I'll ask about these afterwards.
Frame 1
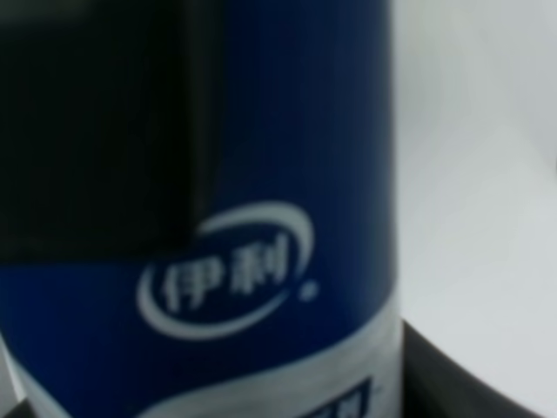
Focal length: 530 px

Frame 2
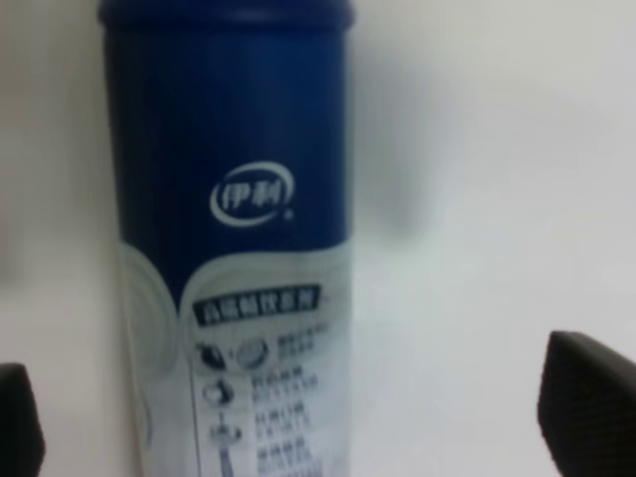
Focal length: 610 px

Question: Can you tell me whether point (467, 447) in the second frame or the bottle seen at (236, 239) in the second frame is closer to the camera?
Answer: bottle seen at (236, 239) in the second frame

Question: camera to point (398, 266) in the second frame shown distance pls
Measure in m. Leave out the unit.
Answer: 0.164

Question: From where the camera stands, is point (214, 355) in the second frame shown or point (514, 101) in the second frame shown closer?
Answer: point (214, 355) in the second frame shown

